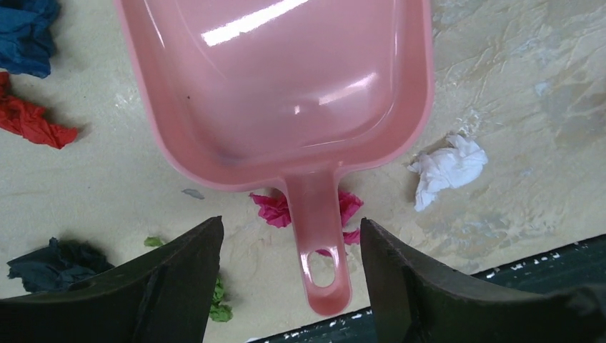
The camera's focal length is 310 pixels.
> To push the red scrap at (21, 121) out of the shot without it ever being centred, should the camera turn right or left? Answer in JSON.
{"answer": "right"}
> In the camera view, is neither 'the gripper is left of the green scrap at (221, 314)' nor 'the green scrap at (221, 314) is right of the gripper' false? Answer in JSON.
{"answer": "no"}
> In the camera's view, should the gripper head right or left to get from the pink dustpan at (286, 82) to the red scrap at (21, 121)? Answer in JSON.
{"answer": "left"}
